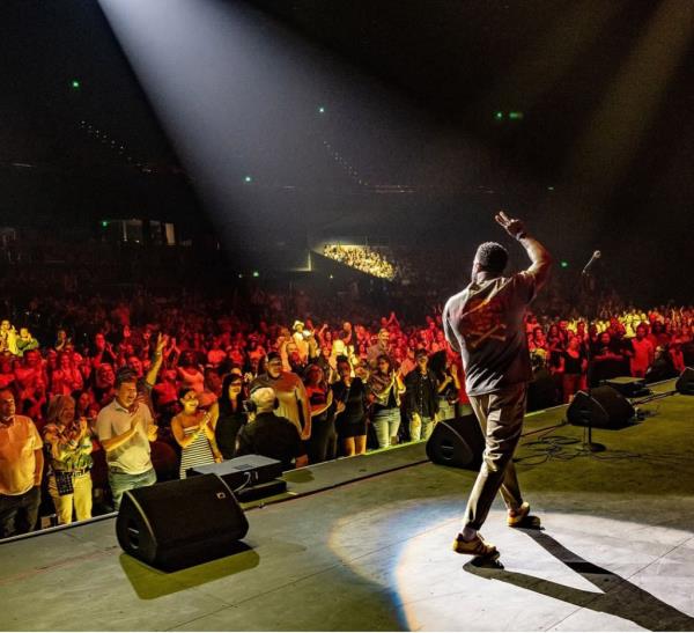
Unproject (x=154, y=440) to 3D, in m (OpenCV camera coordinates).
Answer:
(-1.38, 0.89, 4.73)

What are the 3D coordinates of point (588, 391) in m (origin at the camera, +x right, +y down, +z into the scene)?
(1.80, 0.56, 4.93)

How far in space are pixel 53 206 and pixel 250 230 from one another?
20.8 ft

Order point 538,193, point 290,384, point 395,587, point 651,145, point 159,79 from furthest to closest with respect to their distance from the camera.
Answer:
1. point 538,193
2. point 651,145
3. point 159,79
4. point 290,384
5. point 395,587

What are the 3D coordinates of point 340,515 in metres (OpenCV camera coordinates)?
(-0.03, 1.04, 3.46)

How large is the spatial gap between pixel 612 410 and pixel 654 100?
9497mm

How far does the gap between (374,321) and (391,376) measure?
507cm

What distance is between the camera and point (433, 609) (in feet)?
7.53

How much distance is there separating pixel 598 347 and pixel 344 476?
19.7 ft

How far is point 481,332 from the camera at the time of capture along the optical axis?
2760 millimetres

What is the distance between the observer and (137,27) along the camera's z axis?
944cm

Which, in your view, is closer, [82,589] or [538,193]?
[82,589]

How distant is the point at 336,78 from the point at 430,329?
684cm

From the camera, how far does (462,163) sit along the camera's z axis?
18.5 metres

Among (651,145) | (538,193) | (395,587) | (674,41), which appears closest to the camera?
(395,587)

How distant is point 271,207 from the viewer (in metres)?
20.5

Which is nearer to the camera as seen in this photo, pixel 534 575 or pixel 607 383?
pixel 534 575

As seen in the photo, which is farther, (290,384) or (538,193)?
(538,193)

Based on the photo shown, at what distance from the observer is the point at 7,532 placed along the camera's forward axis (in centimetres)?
403

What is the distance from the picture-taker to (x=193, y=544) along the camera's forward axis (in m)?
2.82

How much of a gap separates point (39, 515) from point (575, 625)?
3.63 metres

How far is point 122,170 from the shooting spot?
16.1m

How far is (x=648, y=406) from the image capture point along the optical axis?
6.21 metres
